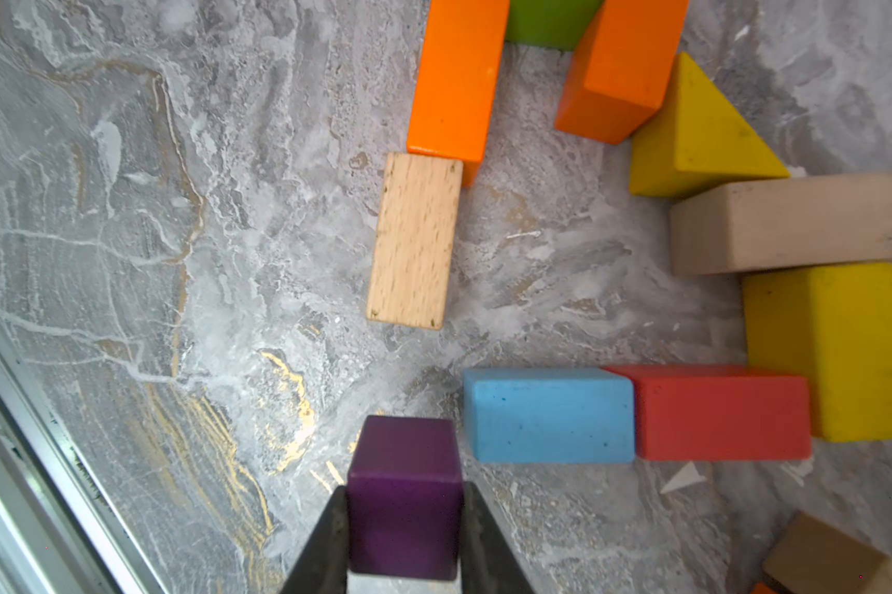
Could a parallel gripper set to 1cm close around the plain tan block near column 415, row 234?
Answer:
No.
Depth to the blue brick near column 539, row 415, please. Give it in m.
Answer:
0.13
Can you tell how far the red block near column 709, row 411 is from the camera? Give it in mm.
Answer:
124
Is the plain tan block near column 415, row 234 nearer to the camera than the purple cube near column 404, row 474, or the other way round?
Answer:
purple cube
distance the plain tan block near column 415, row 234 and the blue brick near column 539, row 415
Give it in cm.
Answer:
8
